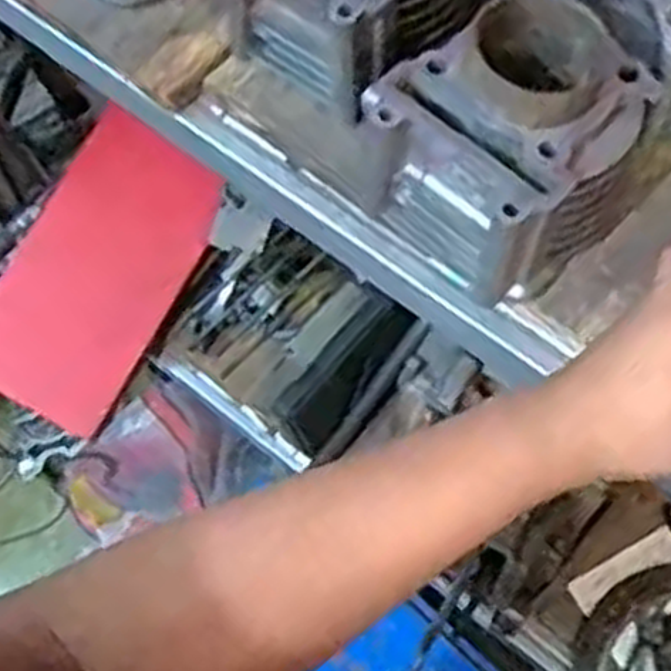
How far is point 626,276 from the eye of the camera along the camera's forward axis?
54.8 centimetres

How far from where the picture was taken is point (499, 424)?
47.3 cm

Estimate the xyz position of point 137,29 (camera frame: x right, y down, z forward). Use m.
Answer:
(-0.111, -0.171, 0.629)

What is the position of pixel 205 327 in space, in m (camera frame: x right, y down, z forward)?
(-0.135, -0.007, 1.137)

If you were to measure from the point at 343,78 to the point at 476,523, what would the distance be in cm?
24.5

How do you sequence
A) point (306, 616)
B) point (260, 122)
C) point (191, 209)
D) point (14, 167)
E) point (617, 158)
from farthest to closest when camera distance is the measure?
point (14, 167) > point (191, 209) > point (260, 122) > point (617, 158) > point (306, 616)

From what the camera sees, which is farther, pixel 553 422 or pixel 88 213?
pixel 88 213

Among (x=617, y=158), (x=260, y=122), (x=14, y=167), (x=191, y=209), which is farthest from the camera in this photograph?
(x=14, y=167)

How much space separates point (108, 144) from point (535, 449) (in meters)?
0.741

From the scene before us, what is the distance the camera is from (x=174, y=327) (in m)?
1.144

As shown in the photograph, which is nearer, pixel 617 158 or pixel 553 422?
pixel 553 422

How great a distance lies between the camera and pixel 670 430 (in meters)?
0.455

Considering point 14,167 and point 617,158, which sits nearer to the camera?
point 617,158

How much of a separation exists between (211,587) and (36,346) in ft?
2.538

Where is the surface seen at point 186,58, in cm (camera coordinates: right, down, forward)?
(-8.1, -15.1, 61.1)

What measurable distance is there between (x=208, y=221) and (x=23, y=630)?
735 mm

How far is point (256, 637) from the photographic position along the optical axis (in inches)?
17.26

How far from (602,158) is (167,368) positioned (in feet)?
2.439

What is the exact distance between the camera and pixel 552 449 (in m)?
0.458

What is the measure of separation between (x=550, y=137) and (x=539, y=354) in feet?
0.354

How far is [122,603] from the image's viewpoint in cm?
42.8

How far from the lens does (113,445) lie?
4.934ft

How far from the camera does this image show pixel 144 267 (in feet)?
3.711
